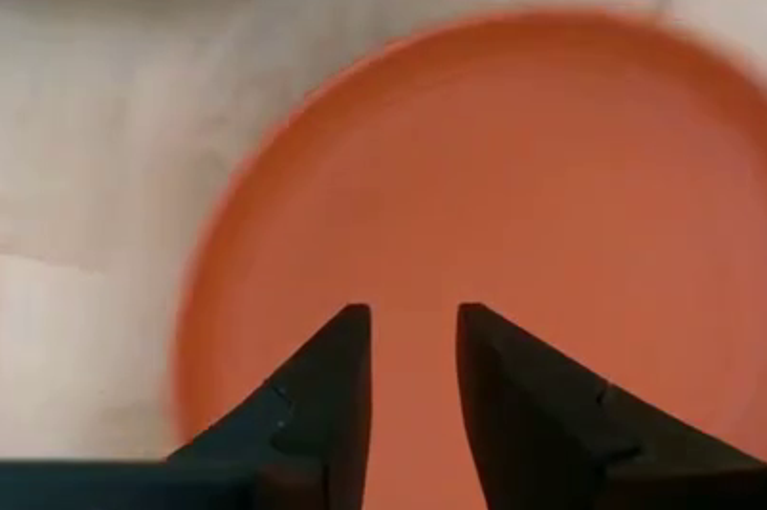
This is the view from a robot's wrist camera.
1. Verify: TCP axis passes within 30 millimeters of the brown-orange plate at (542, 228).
no
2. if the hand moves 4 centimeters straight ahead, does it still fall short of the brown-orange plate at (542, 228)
yes
